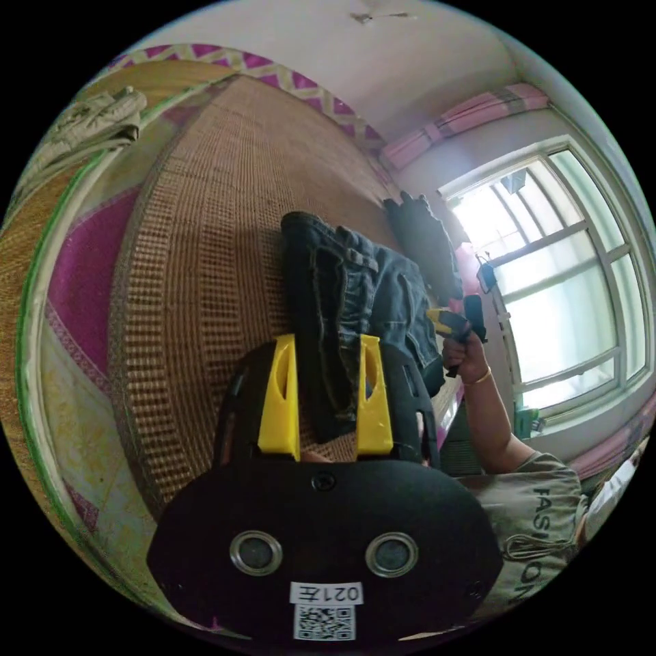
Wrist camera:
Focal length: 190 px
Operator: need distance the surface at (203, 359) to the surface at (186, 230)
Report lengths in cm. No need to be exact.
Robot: about 14 cm
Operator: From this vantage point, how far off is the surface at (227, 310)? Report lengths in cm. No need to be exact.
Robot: about 17 cm
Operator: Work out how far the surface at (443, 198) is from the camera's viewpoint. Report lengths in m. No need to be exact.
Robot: about 1.31 m
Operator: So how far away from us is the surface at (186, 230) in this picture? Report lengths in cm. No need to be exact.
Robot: about 15 cm
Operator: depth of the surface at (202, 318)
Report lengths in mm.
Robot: about 148 mm
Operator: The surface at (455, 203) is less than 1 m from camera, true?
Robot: no
